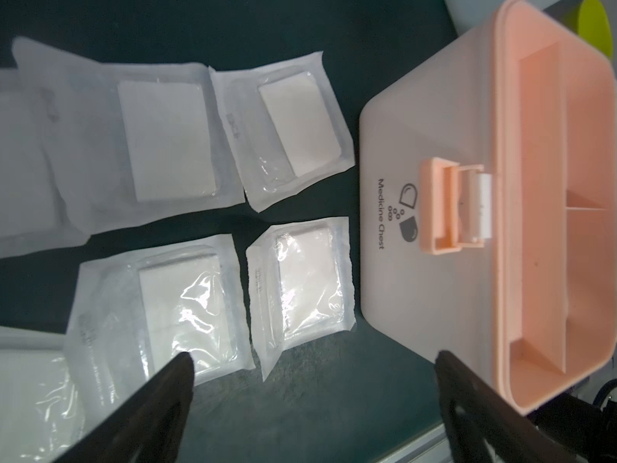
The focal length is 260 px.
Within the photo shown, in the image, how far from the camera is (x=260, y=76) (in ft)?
0.680

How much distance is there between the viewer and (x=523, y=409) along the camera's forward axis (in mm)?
144

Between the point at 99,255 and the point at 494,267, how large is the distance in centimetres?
23.2

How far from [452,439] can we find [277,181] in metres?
0.180

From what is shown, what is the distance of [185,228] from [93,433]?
0.138 metres

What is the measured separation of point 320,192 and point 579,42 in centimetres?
20.3

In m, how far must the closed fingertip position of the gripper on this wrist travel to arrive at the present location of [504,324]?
0.108

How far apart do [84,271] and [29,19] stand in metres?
0.141

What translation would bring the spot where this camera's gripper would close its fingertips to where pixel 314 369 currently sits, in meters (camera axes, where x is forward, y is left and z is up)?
(0.138, -0.003, -0.067)

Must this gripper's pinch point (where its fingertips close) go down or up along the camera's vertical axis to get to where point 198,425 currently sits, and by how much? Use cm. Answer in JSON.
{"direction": "down", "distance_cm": 8.5}

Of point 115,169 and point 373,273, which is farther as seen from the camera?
point 373,273

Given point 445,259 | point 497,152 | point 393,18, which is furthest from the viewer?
point 393,18

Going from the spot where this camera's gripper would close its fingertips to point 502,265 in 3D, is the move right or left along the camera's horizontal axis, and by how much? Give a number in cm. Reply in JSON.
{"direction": "right", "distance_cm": 9.9}

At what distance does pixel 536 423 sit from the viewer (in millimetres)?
364

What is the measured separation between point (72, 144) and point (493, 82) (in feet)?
0.783

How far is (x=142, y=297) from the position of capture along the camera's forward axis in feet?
0.574

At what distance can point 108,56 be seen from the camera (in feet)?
0.544

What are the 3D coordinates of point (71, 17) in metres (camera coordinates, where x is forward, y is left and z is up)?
(0.158, 0.145, 0.123)

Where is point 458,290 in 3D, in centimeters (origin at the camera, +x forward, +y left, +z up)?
(15.5, -9.0, -3.3)

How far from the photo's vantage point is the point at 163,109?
17.8 centimetres

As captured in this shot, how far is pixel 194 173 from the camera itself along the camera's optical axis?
186 millimetres

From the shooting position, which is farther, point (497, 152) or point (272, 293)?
point (272, 293)

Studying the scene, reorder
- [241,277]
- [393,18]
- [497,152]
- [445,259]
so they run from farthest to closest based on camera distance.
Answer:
[393,18], [241,277], [445,259], [497,152]

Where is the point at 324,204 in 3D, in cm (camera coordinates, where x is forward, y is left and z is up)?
(23.7, -1.5, 2.3)

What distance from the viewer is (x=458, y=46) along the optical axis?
0.494ft

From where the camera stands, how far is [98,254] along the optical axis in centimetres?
16.7

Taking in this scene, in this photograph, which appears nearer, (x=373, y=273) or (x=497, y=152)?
(x=497, y=152)
